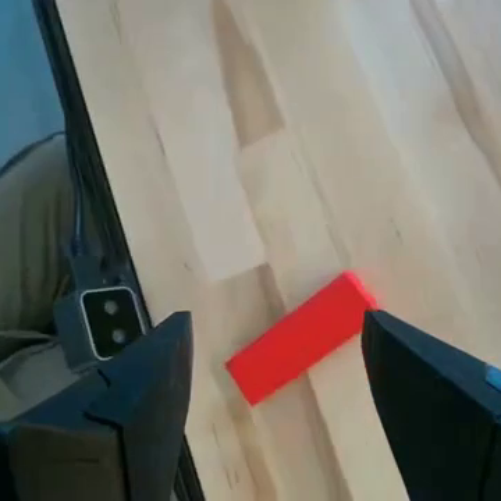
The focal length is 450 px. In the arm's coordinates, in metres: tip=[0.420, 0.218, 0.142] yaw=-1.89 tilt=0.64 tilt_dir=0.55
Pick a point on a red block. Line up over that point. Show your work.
Red block: at (324, 322)
Going straight down, the gripper lands at: (399, 297)
Error right in the picture ≈ -0.035 m
Error up in the picture ≈ -0.013 m
Picture right, in the arm's axes = (cos(yaw), sin(yaw)) = (cos(-1.89), sin(-1.89)) = (-0.314, -0.949)
Picture up, in the arm's axes = (-sin(yaw), cos(yaw)) = (0.949, -0.314)
Move = error right · picture right + error up · picture up = -0.035 · (-0.314, -0.949) + (-0.013) · (0.949, -0.314) = (-0.001, 0.037) m
New position = tip + move = (0.420, 0.218) + (-0.001, 0.037) = (0.419, 0.255) m
Length of the move = √((-0.001)² + 0.037²) = 0.037 m
Lined up to begin with (within 0.02 m)? 0.037 ≥ 0.02, so no
